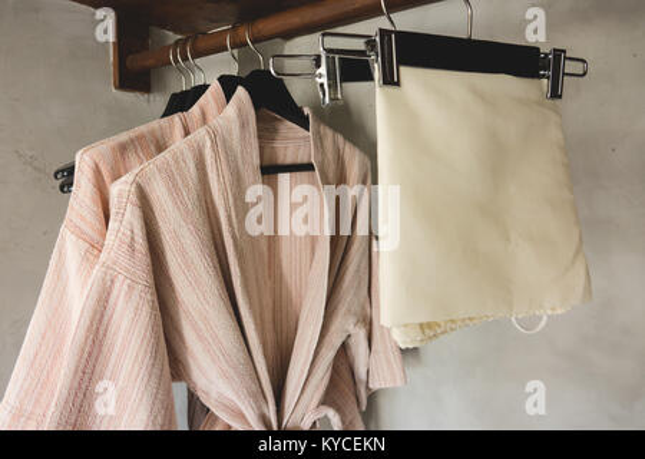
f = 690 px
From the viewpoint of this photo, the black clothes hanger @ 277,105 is 117 cm away.
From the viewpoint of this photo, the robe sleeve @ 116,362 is 92 cm away.
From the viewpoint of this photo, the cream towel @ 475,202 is 85 cm away.
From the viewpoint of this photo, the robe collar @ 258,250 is 111 cm away.
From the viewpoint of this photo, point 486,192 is 86 cm away.
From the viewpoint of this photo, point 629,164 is 108 cm away.
